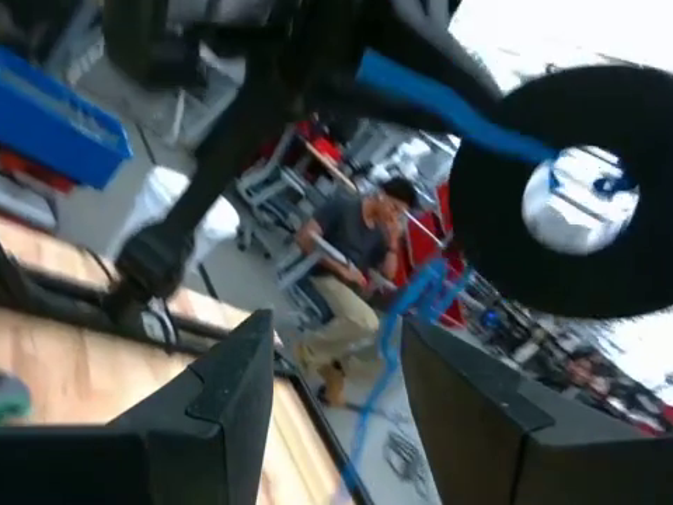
### Relative to the gripper, where exactly is the black disc spool: left/right, above/below, ahead/behind?
(a) left by 6.5 cm; down by 5.0 cm; forward by 1.2 cm
(b) left by 6.5 cm; up by 5.0 cm; forward by 1.2 cm
(c) right by 6.5 cm; up by 5.0 cm; forward by 1.2 cm
(d) right by 6.5 cm; down by 5.0 cm; forward by 1.2 cm
c

